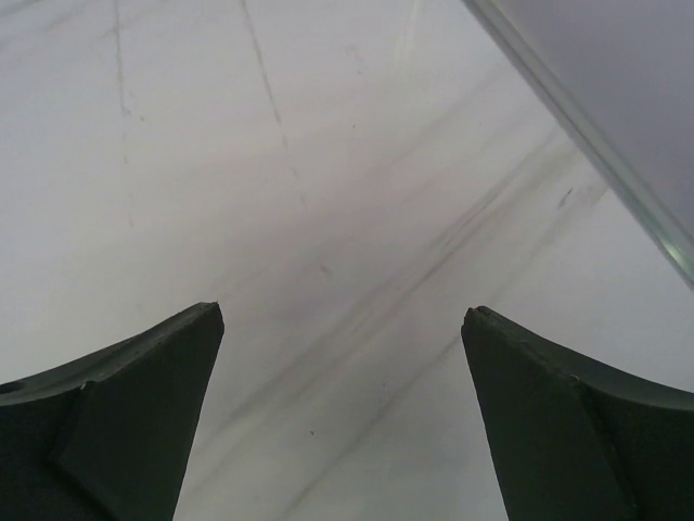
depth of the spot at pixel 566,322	8.4in
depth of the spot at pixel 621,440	2.6in
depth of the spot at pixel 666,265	9.3in
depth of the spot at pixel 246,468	6.8in
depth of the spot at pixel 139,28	11.9in
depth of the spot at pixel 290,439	7.1in
